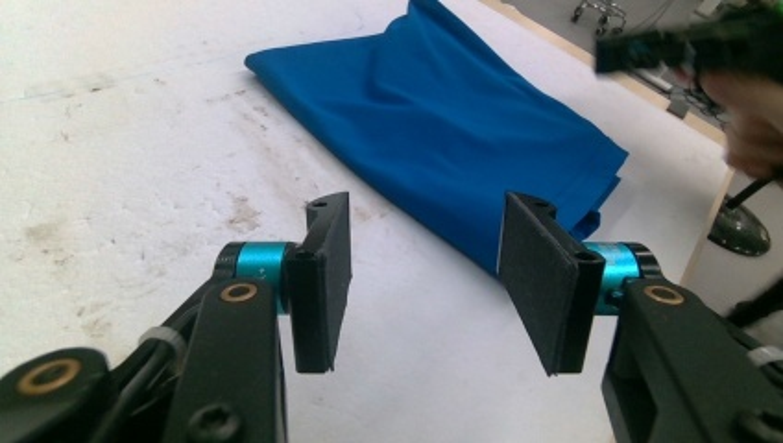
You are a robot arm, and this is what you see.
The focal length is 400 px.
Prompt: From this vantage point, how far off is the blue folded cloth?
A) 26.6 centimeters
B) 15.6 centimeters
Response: A

